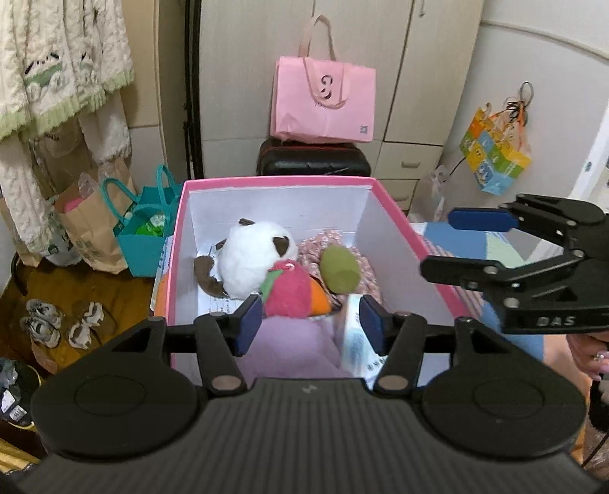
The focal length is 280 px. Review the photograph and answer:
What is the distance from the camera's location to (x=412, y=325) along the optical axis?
3.60 inches

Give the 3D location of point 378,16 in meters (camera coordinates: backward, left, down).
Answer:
(-0.736, -0.242, -0.742)

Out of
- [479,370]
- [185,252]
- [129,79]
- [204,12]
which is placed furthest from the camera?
[129,79]

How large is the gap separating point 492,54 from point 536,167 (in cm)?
52.4

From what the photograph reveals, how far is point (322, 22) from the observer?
2.383 ft

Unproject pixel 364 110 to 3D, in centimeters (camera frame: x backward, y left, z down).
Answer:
(-84.3, -18.5, -40.1)

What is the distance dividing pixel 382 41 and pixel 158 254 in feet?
3.390

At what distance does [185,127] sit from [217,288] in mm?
1068

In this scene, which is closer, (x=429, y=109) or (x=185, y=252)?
(x=185, y=252)

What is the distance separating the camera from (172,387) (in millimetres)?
54

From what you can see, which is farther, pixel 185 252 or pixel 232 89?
pixel 232 89

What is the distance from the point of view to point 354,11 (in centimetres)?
71.4

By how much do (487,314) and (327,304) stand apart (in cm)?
23.1

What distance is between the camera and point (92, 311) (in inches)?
33.25

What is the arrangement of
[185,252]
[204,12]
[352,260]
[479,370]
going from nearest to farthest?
1. [479,370]
2. [185,252]
3. [352,260]
4. [204,12]

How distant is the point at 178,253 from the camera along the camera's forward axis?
0.209m

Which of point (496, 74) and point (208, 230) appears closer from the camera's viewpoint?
point (208, 230)

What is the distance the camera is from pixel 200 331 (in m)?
0.088

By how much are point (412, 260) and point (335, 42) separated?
0.848 meters

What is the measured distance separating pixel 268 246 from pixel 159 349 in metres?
0.195

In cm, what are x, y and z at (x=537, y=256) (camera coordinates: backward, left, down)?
(-75.5, -80.8, 7.9)

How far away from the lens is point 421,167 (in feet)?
4.093

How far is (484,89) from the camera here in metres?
0.892
